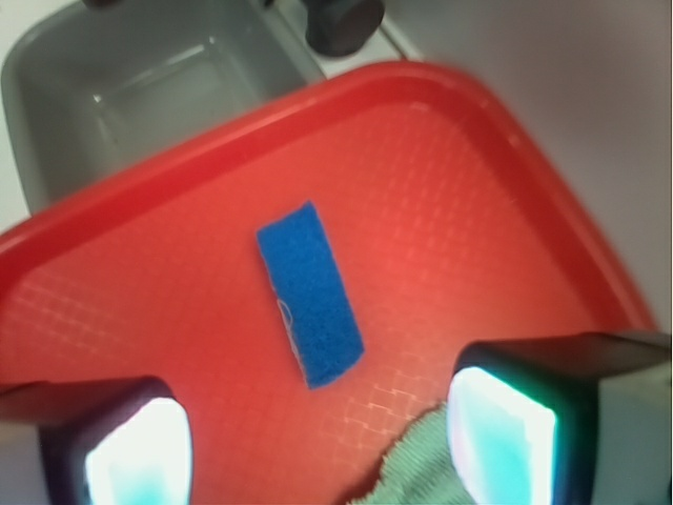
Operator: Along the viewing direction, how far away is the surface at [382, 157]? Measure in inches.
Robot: The surface at [382, 157] sits about 6.7 inches away.
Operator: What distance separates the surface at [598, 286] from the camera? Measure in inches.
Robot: About 5.8 inches.
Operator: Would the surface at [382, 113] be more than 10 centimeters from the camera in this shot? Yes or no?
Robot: yes
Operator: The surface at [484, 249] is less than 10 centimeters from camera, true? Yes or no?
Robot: no
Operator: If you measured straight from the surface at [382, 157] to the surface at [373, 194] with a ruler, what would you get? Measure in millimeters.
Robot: About 21 millimeters.
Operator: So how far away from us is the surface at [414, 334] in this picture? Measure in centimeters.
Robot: The camera is 14.9 centimeters from the surface at [414, 334].
